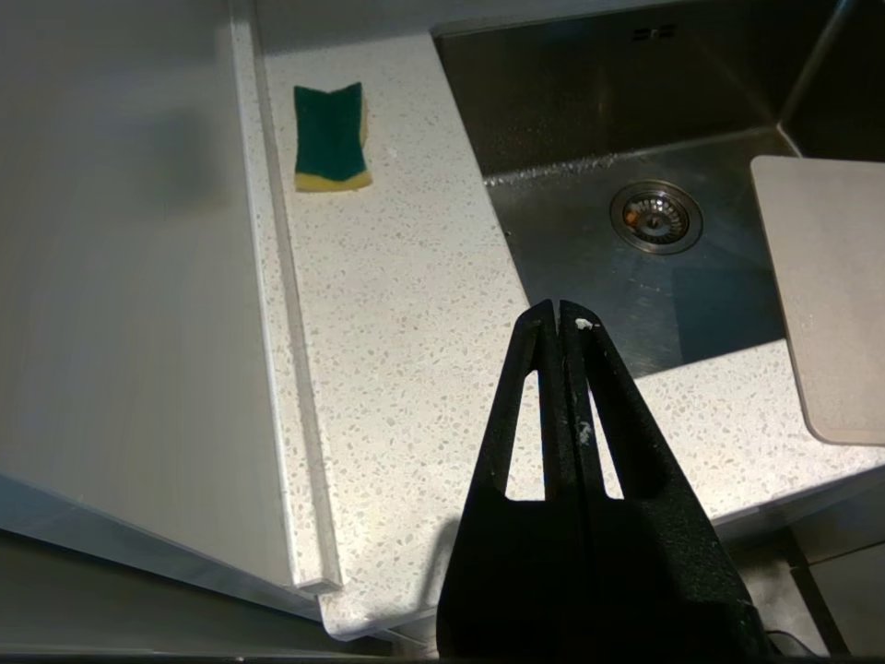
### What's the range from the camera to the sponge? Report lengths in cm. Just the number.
47.1

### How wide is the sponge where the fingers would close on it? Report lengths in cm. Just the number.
5.1

